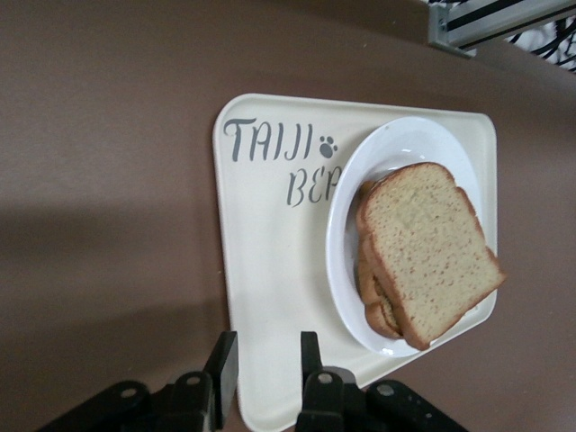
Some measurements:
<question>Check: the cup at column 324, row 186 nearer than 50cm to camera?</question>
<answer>I can't find the cup in this picture.</answer>
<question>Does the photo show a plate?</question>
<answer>Yes</answer>
